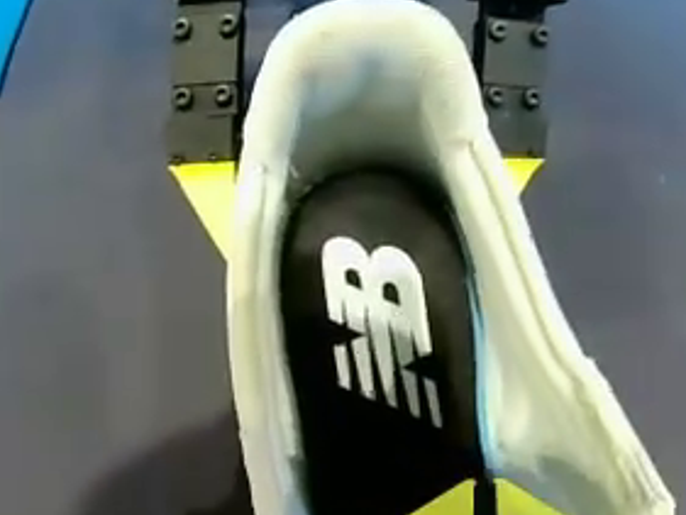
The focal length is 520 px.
### Judging from the image, how far is the spot at pixel (372, 128) from the spot at pixel (526, 13) in cm? Answer in a sentence.
The distance separating the spot at pixel (372, 128) and the spot at pixel (526, 13) is roughly 7.0 cm.

### Find the depth of the spot at pixel (416, 135). (Unit: cm) Answer in a sentence.
From the lens, the spot at pixel (416, 135) is about 11.4 cm away.

### what is distance of the spot at pixel (526, 13) to the camera
(Unit: cm) Answer in a sentence.
From the lens, the spot at pixel (526, 13) is about 13.8 cm away.

### Relative to the spot at pixel (372, 128), how far back does the spot at pixel (194, 50) sit in cm? Answer in a sentence.
The extra depth of the spot at pixel (194, 50) over the spot at pixel (372, 128) is 2.4 cm.

### the depth at the spot at pixel (147, 345) in cm? Answer in a sentence.
The spot at pixel (147, 345) has a depth from the camera of 19.2 cm.

### Is the spot at pixel (562, 240) in excess of 9.3 cm from the lens?
Yes.

### Report the depth value at the spot at pixel (440, 228). (Unit: cm) Answer in a sentence.
The estimated depth of the spot at pixel (440, 228) from the camera is 12.2 cm.

